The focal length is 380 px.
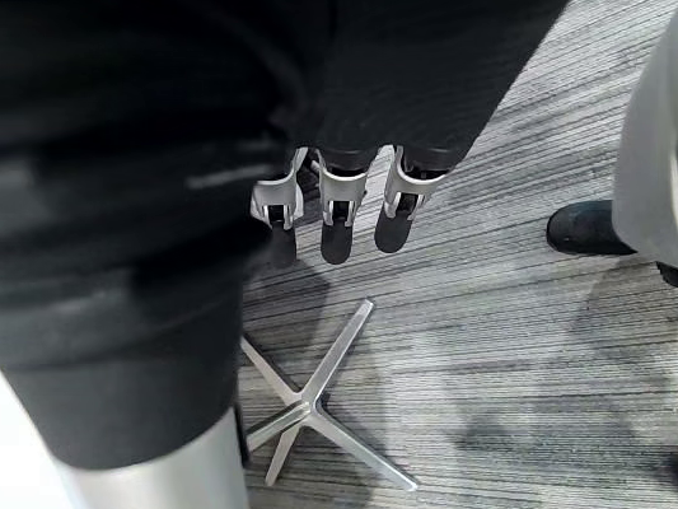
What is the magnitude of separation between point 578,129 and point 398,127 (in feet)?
1.794

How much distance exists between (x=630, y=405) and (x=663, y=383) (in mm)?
46

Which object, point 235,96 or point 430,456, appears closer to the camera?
point 235,96

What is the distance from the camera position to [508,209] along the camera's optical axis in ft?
1.839

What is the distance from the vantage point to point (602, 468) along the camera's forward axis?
0.515 metres

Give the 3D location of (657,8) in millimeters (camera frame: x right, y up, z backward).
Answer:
(370, 286, -480)

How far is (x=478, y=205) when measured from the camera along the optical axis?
578mm

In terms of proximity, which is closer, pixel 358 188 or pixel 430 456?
pixel 358 188

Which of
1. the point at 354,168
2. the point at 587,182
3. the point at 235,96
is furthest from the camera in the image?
the point at 587,182

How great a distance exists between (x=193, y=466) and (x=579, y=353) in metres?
0.585

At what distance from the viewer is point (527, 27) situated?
5.9 centimetres

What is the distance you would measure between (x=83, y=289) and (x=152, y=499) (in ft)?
0.125

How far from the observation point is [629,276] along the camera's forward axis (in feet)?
1.639

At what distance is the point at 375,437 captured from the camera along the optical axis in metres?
0.663

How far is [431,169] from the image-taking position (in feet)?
0.380

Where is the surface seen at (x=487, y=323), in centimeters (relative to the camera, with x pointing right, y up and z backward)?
(21.8, -10.4, -57.6)

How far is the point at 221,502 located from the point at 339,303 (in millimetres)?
620

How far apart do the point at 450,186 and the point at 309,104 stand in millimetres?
559

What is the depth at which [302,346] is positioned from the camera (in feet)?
2.380

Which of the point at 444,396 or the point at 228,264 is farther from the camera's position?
the point at 444,396

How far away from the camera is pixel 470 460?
59.4cm

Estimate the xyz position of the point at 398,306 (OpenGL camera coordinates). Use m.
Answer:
(0.097, -0.086, -0.636)

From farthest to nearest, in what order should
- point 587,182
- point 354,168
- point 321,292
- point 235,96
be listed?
point 321,292
point 587,182
point 354,168
point 235,96
